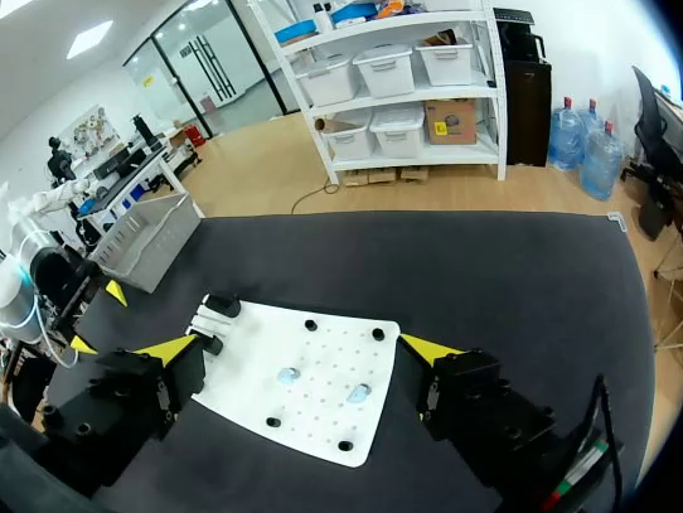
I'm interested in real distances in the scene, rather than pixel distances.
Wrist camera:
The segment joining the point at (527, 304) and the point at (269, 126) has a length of 3.78 meters.
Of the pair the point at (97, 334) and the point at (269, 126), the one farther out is the point at (269, 126).
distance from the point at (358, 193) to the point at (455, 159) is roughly 0.68 meters
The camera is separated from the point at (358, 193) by 1.73 meters.
